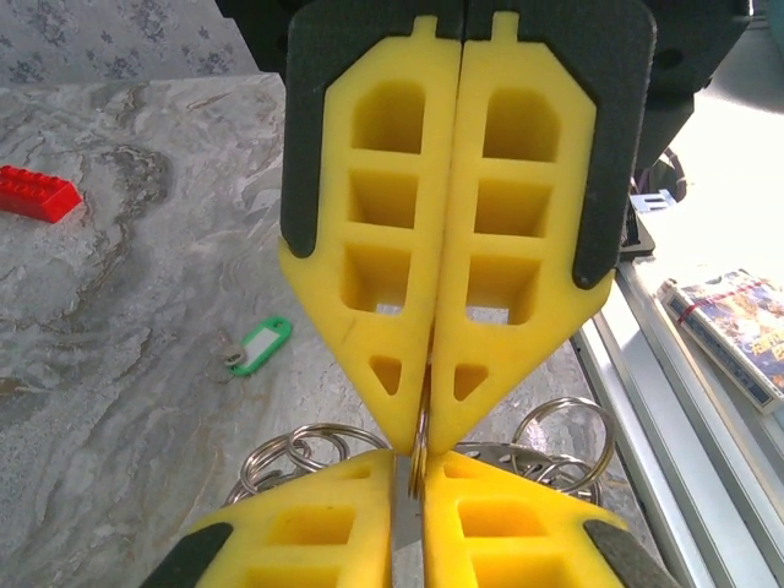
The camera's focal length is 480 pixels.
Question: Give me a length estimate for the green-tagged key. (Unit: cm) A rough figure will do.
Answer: I'd say 5 centimetres.

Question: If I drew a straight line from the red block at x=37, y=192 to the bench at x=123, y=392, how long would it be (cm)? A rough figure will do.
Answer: Somewhere around 20 centimetres.

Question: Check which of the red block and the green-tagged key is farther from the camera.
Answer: The red block lies farther out.

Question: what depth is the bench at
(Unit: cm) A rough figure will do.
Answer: Roughly 28 centimetres.

